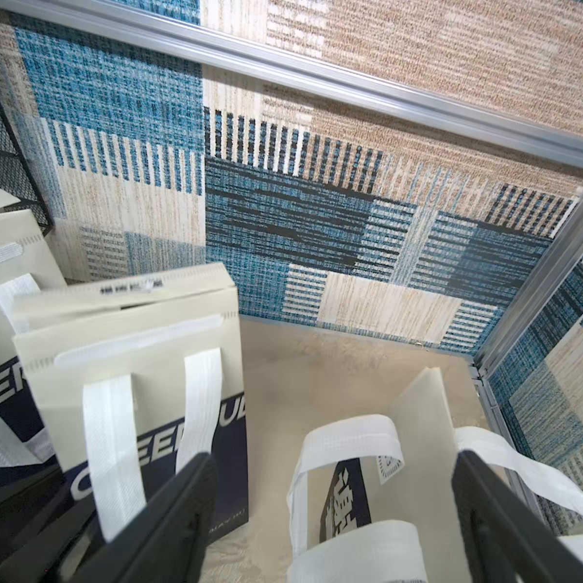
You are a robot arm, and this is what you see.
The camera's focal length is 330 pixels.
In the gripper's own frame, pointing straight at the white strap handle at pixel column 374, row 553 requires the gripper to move down.
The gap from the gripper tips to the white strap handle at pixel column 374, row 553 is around 10.6 cm.
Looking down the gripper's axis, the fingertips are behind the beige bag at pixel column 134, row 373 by 9.1 cm.
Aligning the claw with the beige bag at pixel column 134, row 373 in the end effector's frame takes 12.2 cm left and 4.2 cm down.
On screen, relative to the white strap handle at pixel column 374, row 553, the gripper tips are higher.
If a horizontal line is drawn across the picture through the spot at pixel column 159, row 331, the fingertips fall below it.
